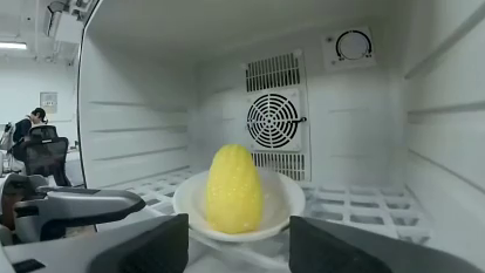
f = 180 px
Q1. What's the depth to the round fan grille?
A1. 0.255 metres

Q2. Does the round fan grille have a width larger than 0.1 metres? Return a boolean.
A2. false

